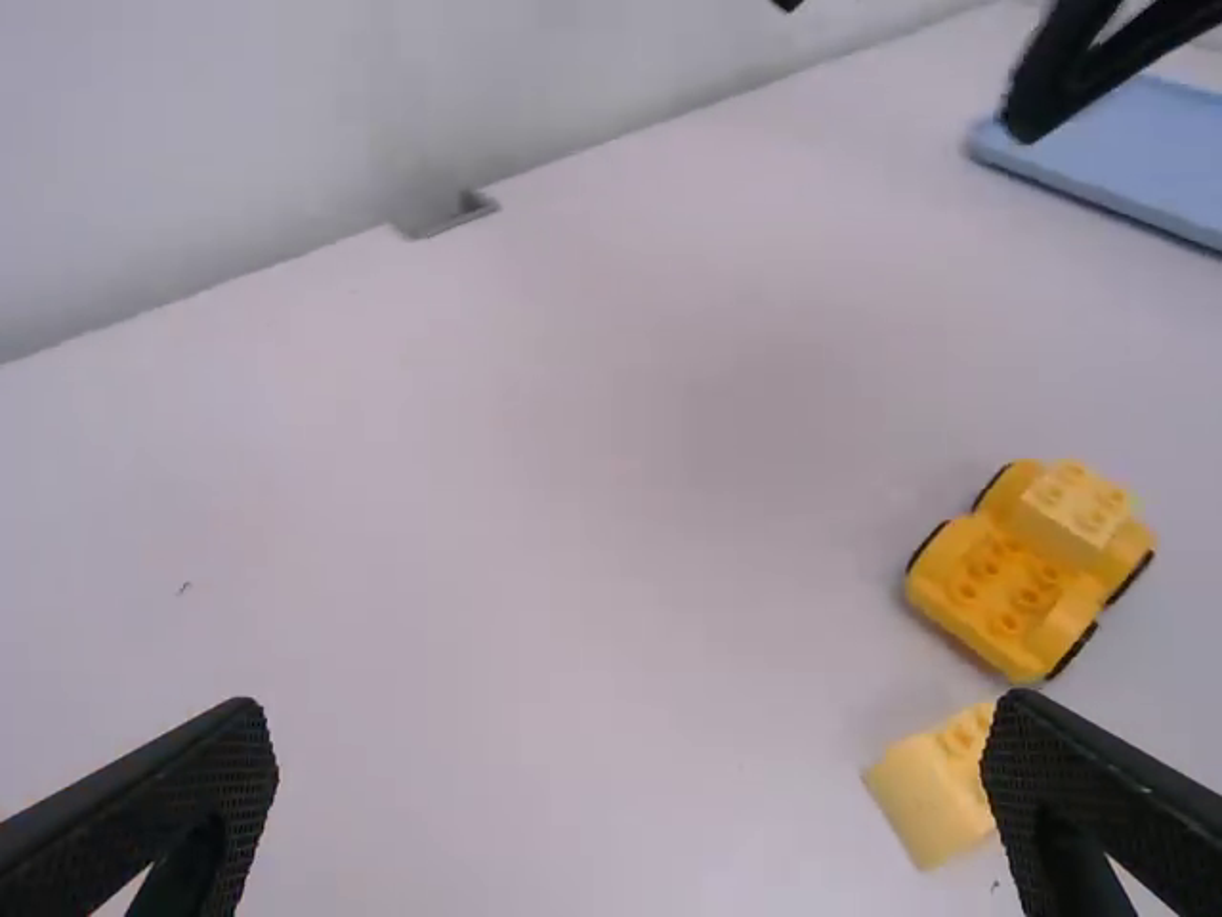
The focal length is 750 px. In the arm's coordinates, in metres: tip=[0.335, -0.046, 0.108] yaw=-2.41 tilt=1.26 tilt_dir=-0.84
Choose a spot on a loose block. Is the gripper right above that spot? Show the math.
Loose block: at (934, 788)
Spot straight below the gripper: below the picture
Offset right in the picture: about 0.092 m
Offset up in the picture: about 0.048 m
Picture right, in the arm's axes = (cos(yaw), sin(yaw)) = (cos(-2.41), sin(-2.41)) = (-0.744, -0.668)
Picture up, in the arm's axes = (-sin(yaw), cos(yaw)) = (0.668, -0.744)
Move = offset right * picture right + offset up * picture up = 0.092 * (-0.744, -0.668) + 0.048 * (0.668, -0.744) = (-0.036, -0.097) m
Goal = tip + move = (0.335, -0.046) + (-0.036, -0.097) = (0.299, -0.143) m
Length of the move = sqrt((-0.036)^2 + (-0.097)^2) = 0.103 m
Lined up (within 0.02 m)? 0.103 >= 0.02, so no
